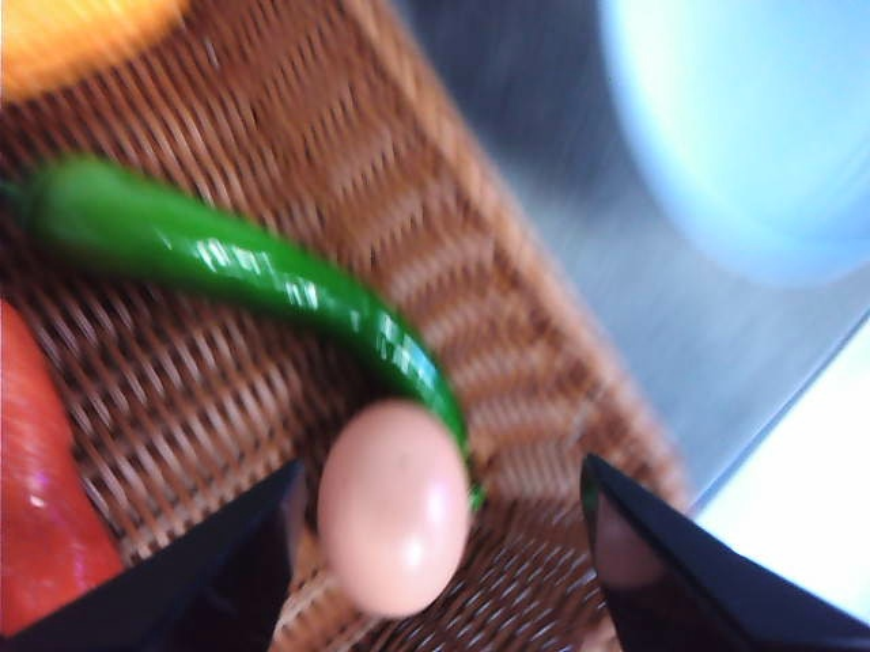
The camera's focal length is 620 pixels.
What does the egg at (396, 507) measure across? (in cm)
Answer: Around 4.4 cm across.
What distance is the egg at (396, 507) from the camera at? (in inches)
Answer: 6.5 in or so.
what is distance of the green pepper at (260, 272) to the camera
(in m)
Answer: The green pepper at (260, 272) sits about 0.174 m away.
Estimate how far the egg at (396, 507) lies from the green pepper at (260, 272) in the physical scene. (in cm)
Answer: Just about 7.5 cm.
